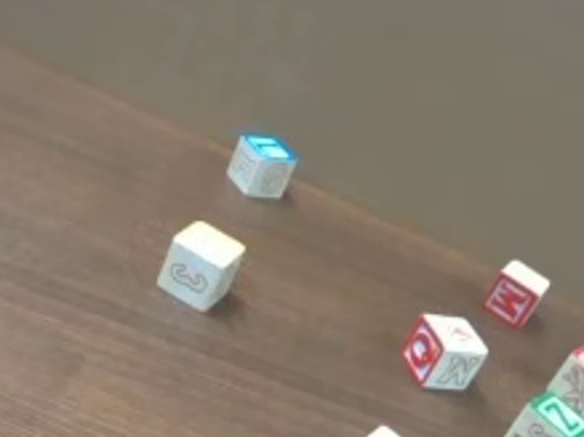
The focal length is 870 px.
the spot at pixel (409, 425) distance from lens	42.3 cm.
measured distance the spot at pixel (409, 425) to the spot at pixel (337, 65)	26.8 cm.
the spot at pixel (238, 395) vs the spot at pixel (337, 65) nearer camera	The spot at pixel (238, 395).
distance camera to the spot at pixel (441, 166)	61.0 cm.
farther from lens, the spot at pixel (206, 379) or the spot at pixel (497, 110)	The spot at pixel (497, 110).
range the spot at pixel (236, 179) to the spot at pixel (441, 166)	14.6 cm.
